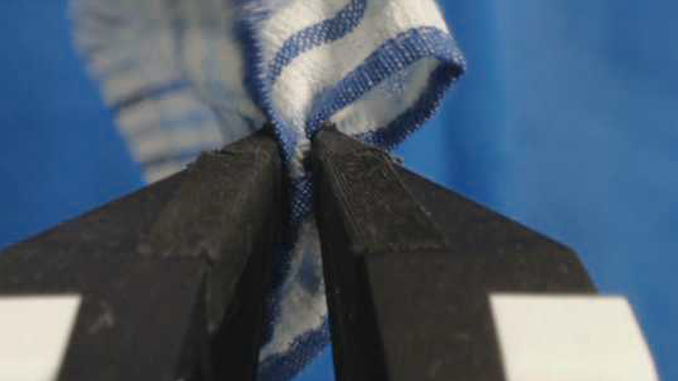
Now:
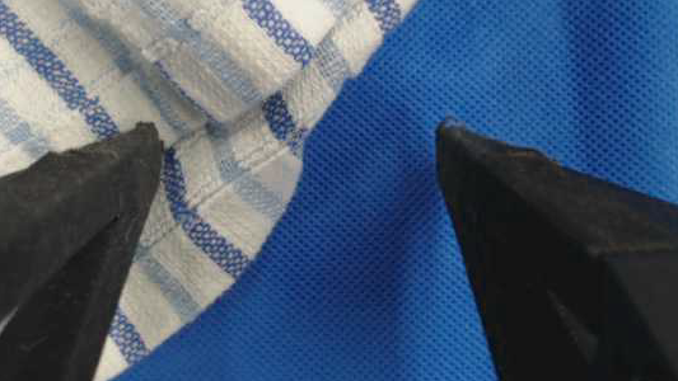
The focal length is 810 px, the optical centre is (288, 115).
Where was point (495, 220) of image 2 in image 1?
on the gripper
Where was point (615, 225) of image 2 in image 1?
on the gripper
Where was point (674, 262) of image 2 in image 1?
on the gripper
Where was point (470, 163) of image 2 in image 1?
on the gripper
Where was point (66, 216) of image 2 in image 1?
on the gripper
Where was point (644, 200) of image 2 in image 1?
on the gripper
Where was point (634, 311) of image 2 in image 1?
on the gripper
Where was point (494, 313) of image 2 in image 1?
on the gripper
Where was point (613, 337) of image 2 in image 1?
on the gripper
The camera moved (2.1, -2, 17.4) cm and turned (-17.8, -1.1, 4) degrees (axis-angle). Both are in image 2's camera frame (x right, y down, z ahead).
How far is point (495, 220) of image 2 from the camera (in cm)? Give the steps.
In image 1: it moves with the camera, so can't triangulate
Depth ~ 12.8 cm
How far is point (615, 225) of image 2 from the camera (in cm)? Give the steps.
In image 1: it moves with the camera, so can't triangulate
Depth ~ 10.1 cm
